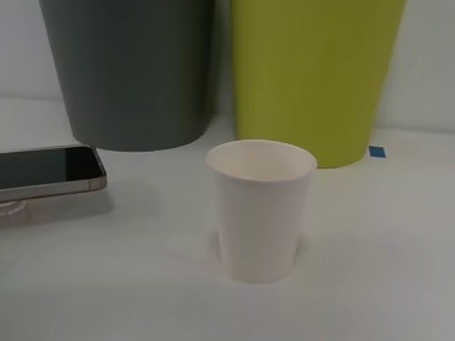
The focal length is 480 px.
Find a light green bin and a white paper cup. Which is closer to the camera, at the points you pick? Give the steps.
Light green bin: at (316, 35), depth ≈ 44.5 cm
White paper cup: at (260, 206), depth ≈ 29.0 cm
Compare the depths: 29.0 < 44.5
Answer: white paper cup
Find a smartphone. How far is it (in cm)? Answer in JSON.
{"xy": [46, 170], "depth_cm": 37.9}
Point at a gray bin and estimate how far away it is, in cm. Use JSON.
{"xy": [128, 23], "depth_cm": 45.4}
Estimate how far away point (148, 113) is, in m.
0.512
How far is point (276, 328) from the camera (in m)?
0.295
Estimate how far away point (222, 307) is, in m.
0.308
